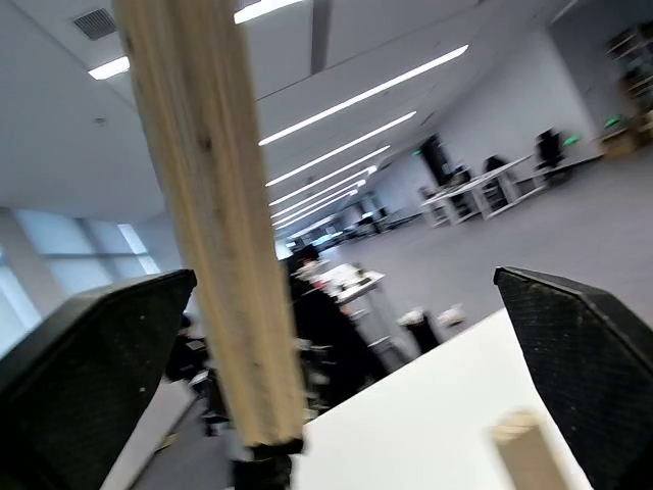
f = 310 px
| sensor-to-pixel x=563, y=412 distance | 69 millimetres |
| real distance pixel x=543, y=358 to pixel x=563, y=412 | 12 millimetres |
| pixel x=225, y=69 z-depth | 113 millimetres |
| front-most of pixel x=231, y=105, pixel x=583, y=330 | Pixel x=583, y=330 |
| sensor-to-pixel x=136, y=75 distance | 110 millimetres |
| pixel x=543, y=358 z-depth | 75 millimetres |
| pixel x=148, y=81 depth (from camera) | 110 millimetres |
| pixel x=231, y=105 → pixel x=583, y=330 length | 126 millimetres |
